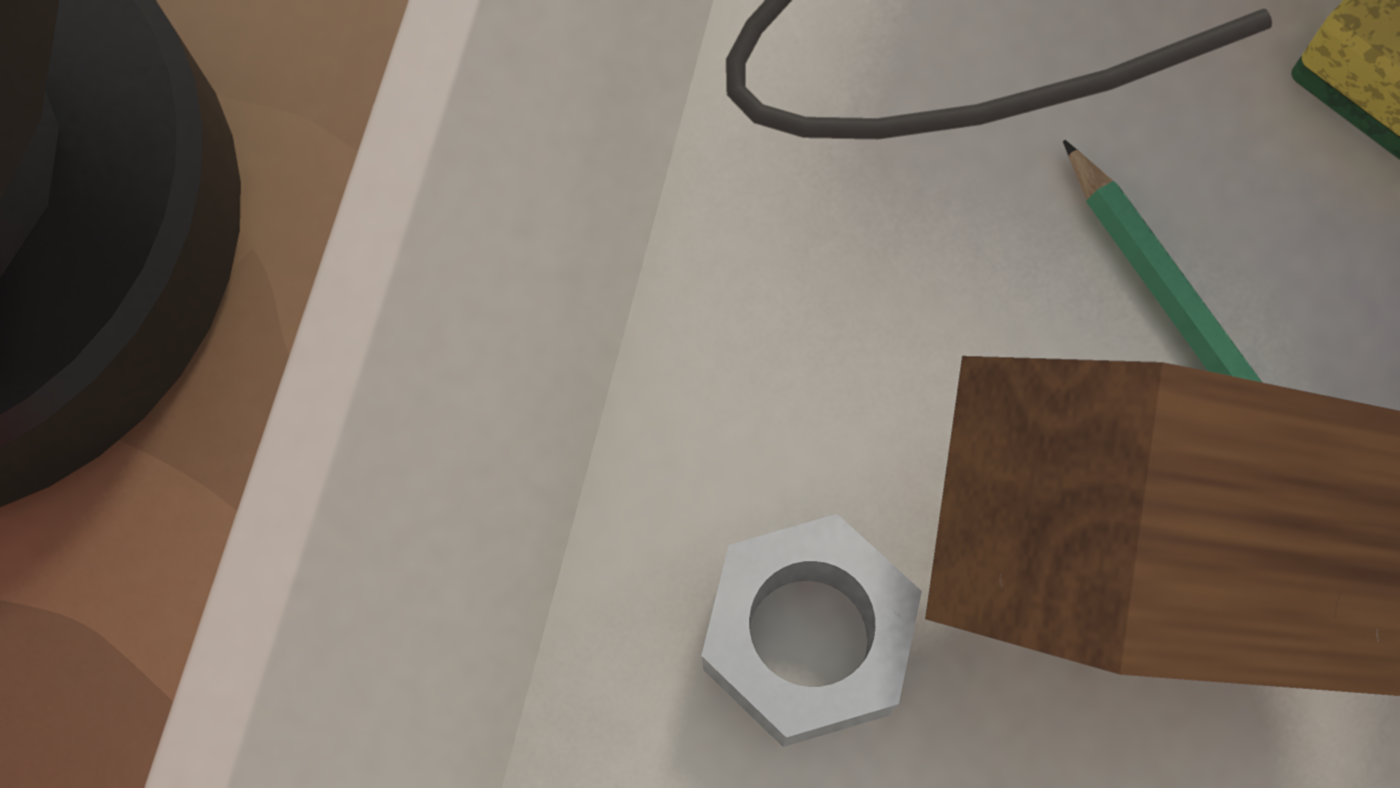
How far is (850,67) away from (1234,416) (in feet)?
0.480

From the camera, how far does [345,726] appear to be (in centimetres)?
18.7

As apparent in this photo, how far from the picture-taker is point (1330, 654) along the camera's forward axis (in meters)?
0.260

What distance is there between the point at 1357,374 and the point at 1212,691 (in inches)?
3.03

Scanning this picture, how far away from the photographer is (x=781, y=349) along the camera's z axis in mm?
339

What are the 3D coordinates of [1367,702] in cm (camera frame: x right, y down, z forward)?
(13.4, 6.2, 31.4)

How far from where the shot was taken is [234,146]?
1.166 ft

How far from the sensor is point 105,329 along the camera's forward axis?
12.20 inches

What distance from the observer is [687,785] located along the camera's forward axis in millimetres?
311

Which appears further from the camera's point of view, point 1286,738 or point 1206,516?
point 1286,738

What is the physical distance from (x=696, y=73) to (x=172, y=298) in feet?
0.416

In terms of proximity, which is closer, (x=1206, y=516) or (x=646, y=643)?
(x=1206, y=516)

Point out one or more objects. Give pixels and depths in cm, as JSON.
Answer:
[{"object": "nut", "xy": [838, 569], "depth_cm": 30.6}]

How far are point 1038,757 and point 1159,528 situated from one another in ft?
0.288

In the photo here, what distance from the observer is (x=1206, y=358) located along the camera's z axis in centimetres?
33.1

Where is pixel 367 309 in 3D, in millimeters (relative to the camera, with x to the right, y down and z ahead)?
(-35, -9, 165)

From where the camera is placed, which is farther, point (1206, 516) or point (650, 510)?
point (650, 510)

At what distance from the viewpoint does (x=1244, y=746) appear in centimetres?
31.2
